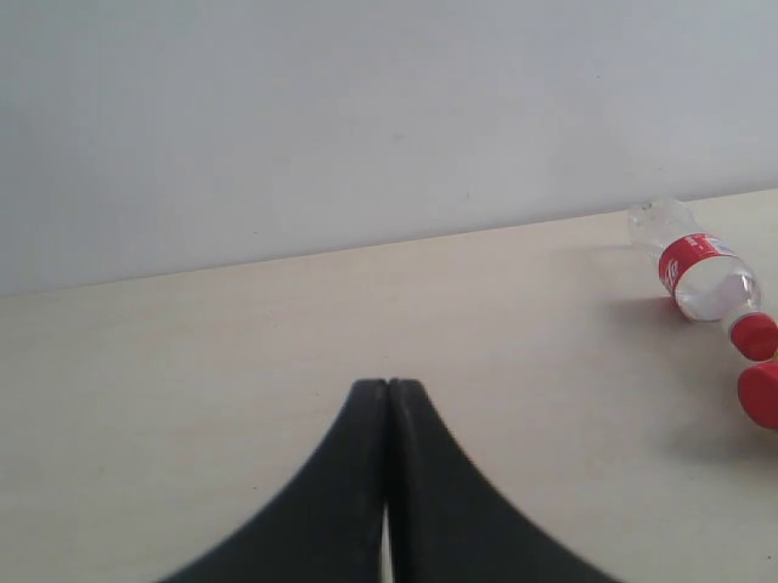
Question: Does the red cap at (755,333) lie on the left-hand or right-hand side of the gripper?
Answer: The answer is right.

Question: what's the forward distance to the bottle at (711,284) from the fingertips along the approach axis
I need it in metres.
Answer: 0.340 m more.

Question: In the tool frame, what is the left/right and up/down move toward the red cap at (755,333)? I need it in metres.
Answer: You'd move 0.242 m right and 0.111 m down.

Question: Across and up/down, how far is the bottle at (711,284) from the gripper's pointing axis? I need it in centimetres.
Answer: Go 25.5 cm right and 11.0 cm down.

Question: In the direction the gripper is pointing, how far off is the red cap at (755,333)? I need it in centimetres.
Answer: Something like 25.8 cm.

